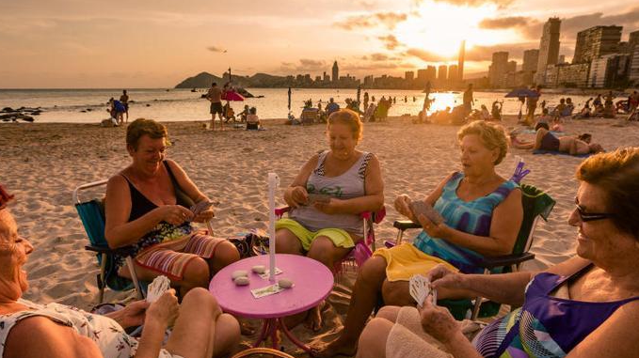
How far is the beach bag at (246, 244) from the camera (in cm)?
325.0
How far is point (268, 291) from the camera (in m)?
2.229
